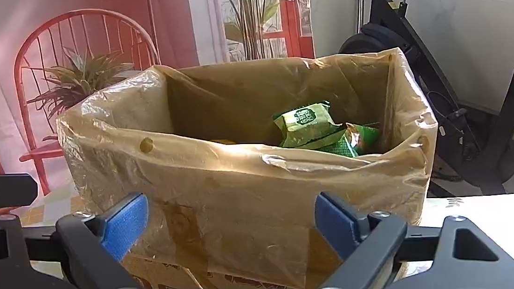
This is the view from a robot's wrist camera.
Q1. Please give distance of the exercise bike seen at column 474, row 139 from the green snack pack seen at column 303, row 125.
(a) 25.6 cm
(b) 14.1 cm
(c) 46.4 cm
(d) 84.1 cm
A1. (d)

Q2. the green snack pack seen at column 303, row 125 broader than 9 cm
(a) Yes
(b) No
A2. (b)

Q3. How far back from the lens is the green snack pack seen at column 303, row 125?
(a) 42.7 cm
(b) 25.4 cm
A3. (b)

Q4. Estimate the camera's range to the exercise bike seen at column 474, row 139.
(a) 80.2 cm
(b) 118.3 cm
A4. (a)

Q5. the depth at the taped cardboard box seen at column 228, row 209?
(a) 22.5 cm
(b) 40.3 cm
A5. (a)

